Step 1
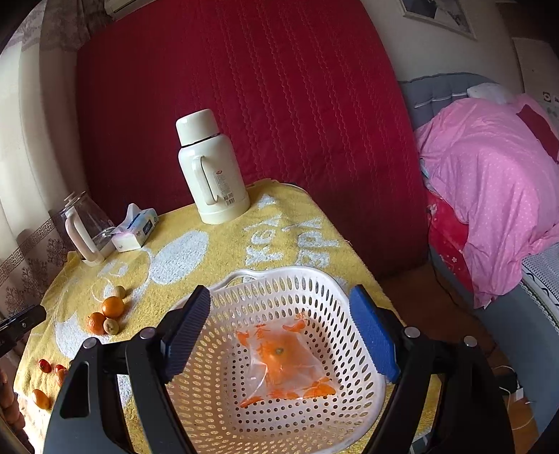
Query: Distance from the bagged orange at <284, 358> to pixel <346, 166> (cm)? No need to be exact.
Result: 92 centimetres.
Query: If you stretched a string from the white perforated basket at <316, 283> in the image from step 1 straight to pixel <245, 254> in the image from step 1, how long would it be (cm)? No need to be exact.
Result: 19 centimetres.
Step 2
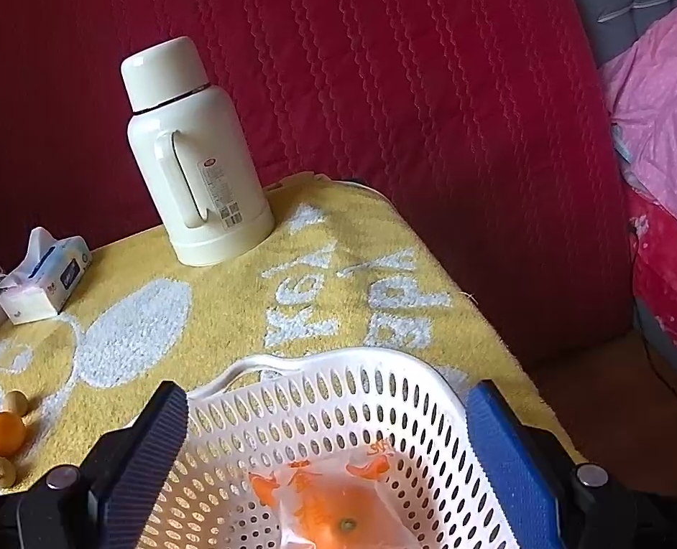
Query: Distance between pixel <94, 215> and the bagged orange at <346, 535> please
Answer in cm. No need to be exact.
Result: 103 centimetres.
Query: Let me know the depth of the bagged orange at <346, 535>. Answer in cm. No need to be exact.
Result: 15 centimetres.
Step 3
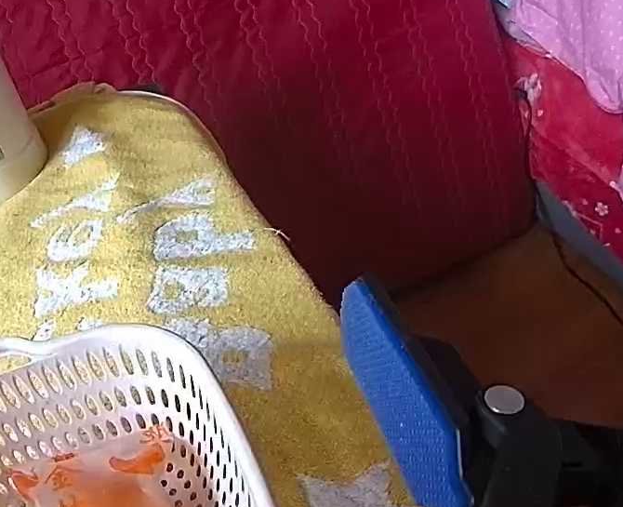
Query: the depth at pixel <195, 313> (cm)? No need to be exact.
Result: 32 centimetres.
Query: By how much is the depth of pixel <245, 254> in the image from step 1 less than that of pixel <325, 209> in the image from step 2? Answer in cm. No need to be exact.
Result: 16 centimetres.
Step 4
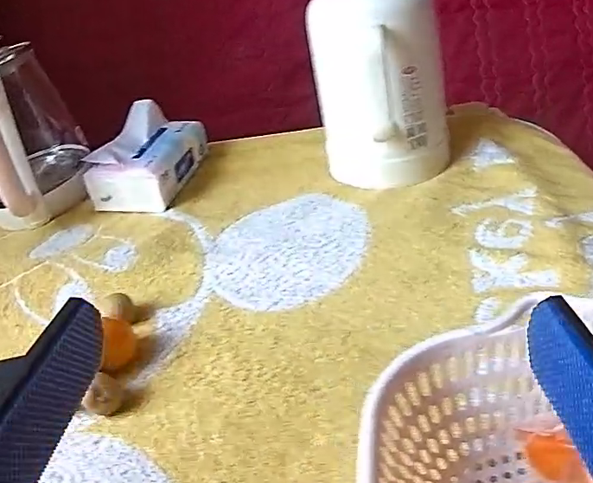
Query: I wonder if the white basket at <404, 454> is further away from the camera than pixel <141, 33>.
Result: No.
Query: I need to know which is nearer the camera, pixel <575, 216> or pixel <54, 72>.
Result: Pixel <575, 216>.
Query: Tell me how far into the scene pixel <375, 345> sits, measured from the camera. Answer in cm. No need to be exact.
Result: 32 centimetres.
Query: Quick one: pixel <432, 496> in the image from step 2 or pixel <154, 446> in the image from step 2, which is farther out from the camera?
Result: Pixel <432, 496> in the image from step 2.
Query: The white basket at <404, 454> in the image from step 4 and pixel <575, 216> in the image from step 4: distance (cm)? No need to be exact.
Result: 28 centimetres.
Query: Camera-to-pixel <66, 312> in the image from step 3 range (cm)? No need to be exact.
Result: 33 centimetres.
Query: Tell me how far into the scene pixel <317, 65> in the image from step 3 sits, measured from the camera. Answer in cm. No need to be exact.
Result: 98 centimetres.
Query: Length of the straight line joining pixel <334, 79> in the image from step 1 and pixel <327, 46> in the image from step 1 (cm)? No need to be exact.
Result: 19 centimetres.
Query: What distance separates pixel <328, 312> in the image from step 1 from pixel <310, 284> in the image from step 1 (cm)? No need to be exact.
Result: 3 centimetres.
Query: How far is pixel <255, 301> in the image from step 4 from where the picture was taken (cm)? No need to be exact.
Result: 38 centimetres.
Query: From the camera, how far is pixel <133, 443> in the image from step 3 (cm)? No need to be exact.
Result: 22 centimetres.
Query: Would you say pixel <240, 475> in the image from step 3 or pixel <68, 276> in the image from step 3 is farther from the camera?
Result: Pixel <68, 276> in the image from step 3.
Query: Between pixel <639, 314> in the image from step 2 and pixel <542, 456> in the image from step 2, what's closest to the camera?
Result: Pixel <542, 456> in the image from step 2.
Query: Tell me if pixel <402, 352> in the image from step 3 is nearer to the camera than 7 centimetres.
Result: No.
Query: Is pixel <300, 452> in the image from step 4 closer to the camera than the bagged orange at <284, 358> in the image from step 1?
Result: No.
